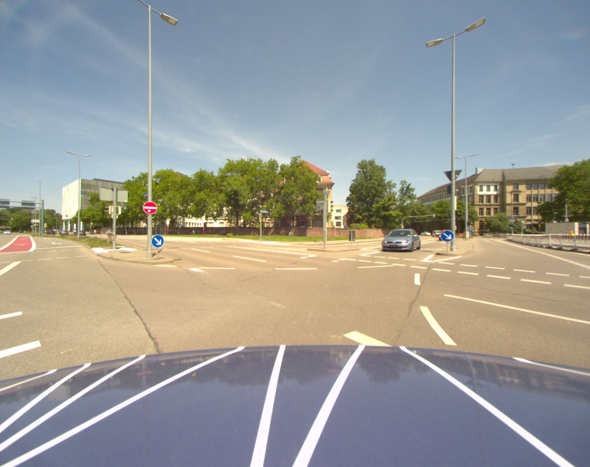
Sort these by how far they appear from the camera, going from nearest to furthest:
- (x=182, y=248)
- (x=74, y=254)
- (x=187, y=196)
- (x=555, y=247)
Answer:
(x=74, y=254), (x=182, y=248), (x=555, y=247), (x=187, y=196)

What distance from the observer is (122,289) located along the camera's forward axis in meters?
6.34

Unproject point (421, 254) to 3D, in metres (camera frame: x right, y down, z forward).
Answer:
(7.31, 1.19, 14.09)

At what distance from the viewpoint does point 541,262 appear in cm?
1101

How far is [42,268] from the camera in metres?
9.85

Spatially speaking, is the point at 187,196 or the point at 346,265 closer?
the point at 346,265

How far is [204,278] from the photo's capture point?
7.60 meters

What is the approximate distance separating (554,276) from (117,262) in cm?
1711

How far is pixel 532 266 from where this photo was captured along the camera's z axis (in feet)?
31.9

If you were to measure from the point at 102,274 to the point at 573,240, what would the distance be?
92.0 ft

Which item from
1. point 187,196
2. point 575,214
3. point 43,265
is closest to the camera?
point 43,265

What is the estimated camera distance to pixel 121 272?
882 cm

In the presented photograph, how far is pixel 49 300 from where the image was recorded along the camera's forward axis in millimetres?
5341

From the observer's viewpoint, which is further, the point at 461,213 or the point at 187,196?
the point at 461,213

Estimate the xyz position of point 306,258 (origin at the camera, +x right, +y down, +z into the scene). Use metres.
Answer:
(0.53, 1.25, 12.12)

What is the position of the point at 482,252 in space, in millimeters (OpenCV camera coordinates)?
(11705, 1146, 15351)

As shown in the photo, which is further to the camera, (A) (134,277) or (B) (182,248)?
(B) (182,248)

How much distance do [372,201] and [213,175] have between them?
145ft

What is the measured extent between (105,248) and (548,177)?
106 meters

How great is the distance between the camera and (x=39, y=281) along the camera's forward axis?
742 cm

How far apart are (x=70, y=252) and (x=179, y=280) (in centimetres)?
1546

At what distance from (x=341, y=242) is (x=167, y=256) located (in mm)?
20457

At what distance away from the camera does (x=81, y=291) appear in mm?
6107
